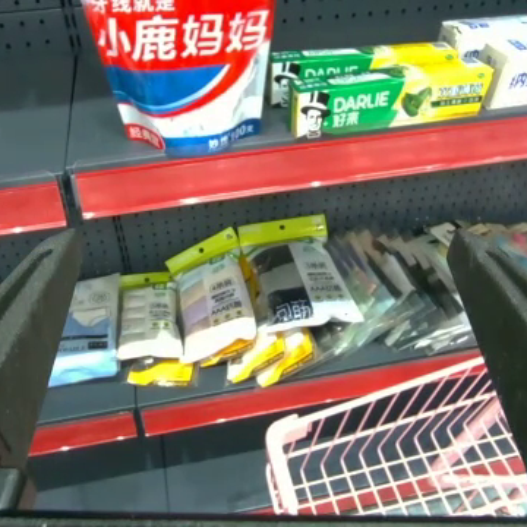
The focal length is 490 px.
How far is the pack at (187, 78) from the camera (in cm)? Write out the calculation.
Actual span ~ 13.1 cm
Edges: (107, 78), (265, 78)
Apparent span = 265 - 107 = 158 px
Depth = focal length * actual span / apparent span = 490 * 13.1 / 158 = 40.6 cm
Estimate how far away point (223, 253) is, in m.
0.86
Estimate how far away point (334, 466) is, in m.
0.92
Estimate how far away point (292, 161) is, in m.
0.44
